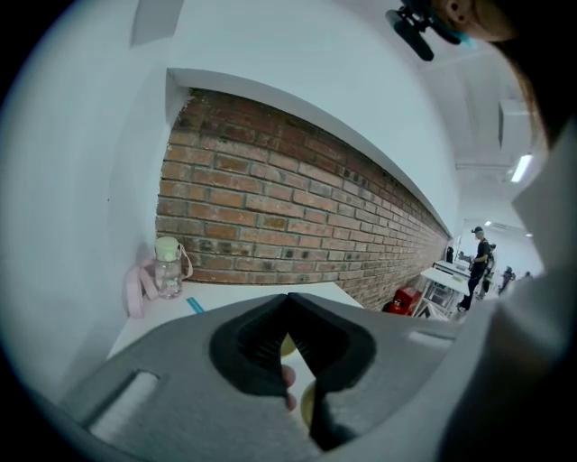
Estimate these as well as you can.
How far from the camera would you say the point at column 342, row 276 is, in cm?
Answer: Somewhere near 73.3 cm.
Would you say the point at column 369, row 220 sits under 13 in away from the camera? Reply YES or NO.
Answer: NO.
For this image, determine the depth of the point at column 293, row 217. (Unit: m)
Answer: Looks like 0.545 m.
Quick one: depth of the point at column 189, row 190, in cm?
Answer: About 38.2 cm from the camera.
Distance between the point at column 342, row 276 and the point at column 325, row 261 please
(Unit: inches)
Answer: Close to 7.4 in.
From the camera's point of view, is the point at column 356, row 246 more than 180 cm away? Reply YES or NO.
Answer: NO.
